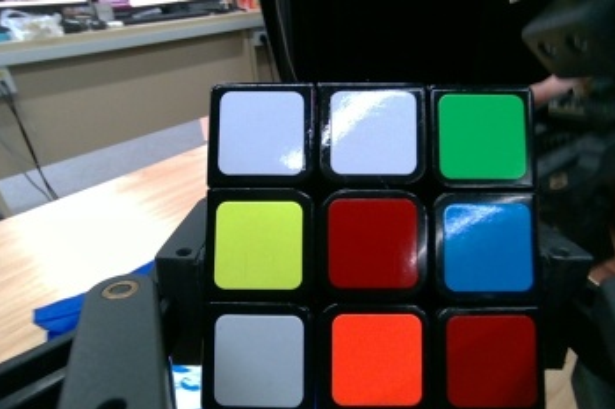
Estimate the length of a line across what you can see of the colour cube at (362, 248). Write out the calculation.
Actual size ≈ 6.0 cm
Opposite edges: (205, 247), (536, 251)
Size in the image = √((536 - 205)² + (251 - 247)²) = 331 px
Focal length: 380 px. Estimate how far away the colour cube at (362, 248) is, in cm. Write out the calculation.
Depth = focal length × actual size / size in the image = 380 × 6.0 / 331 = 6.9 cm
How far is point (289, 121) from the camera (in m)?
0.07
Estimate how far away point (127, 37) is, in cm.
141.2
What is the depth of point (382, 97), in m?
0.07
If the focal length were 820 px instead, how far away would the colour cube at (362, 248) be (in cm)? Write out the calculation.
Depth = focal length × actual size / size in the image = 820 × 6.0 / 331 = 14.9 cm
